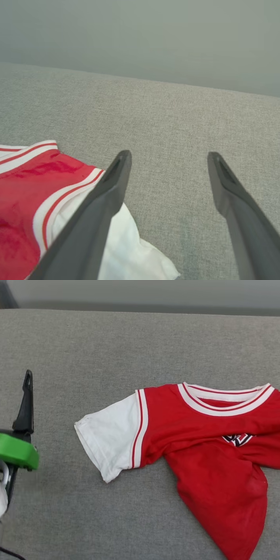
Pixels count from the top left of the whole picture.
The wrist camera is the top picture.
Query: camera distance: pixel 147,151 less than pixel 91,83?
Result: Yep
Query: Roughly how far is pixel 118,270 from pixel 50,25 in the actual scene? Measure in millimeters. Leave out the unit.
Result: 578
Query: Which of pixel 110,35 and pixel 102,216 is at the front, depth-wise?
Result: pixel 102,216
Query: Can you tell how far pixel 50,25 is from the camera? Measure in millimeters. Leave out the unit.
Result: 517
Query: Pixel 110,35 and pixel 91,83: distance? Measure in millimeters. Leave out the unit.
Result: 218
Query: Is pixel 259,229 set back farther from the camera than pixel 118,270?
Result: Nope
